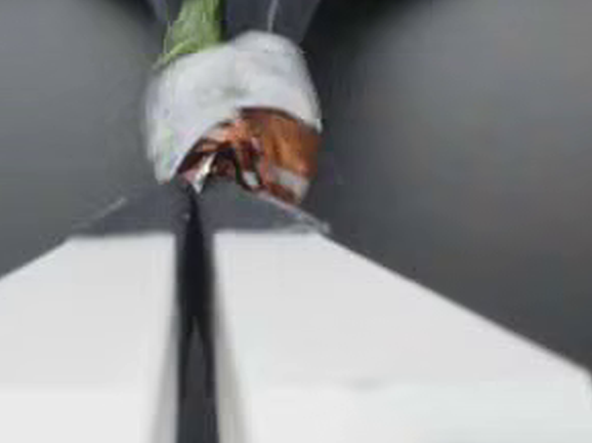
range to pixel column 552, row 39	546 mm
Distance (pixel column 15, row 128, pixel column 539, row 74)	210 mm
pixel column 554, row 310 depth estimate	433 mm
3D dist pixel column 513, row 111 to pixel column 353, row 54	72 mm
